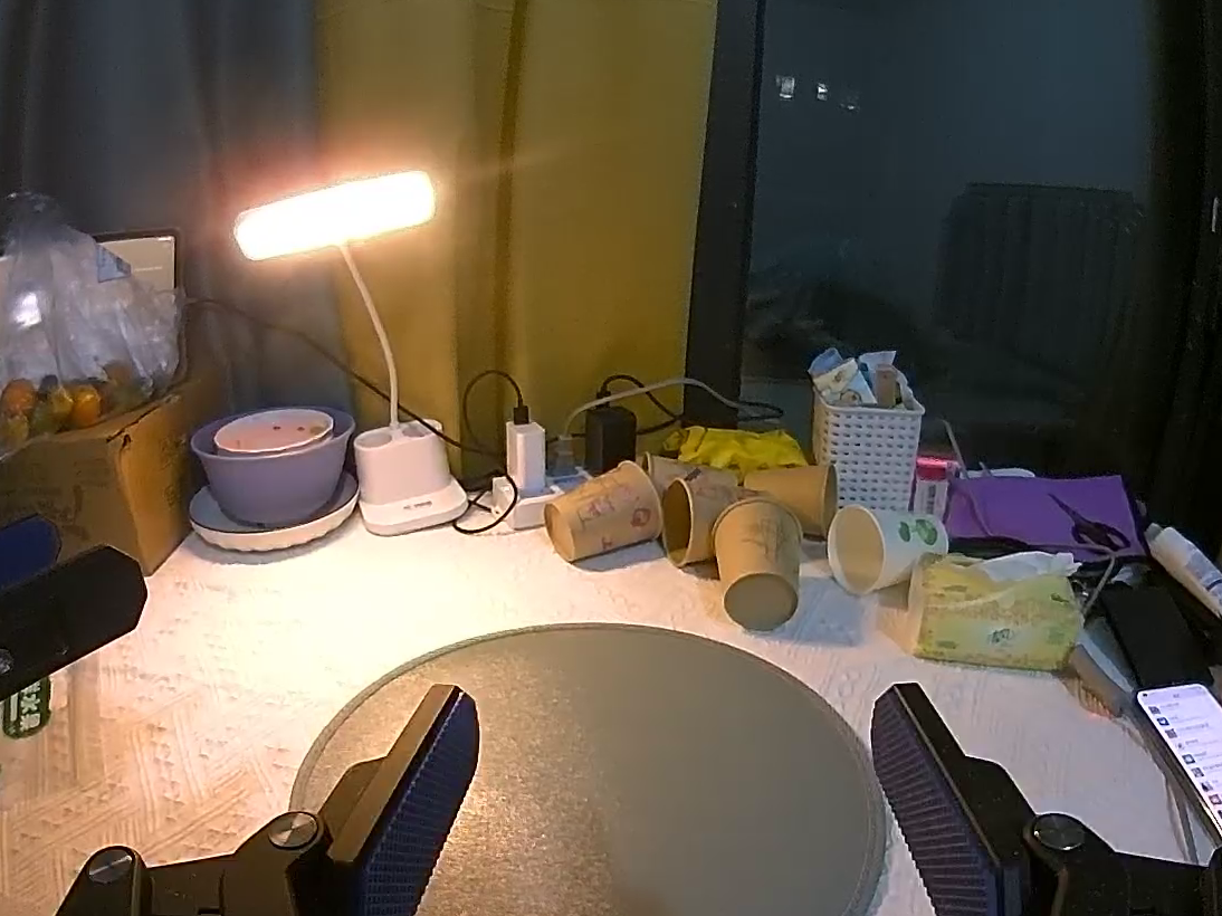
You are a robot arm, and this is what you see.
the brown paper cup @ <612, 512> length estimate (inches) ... 3.8
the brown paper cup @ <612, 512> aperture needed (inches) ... 2.4
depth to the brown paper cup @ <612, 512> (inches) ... 22.3
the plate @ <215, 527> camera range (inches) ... 20.5
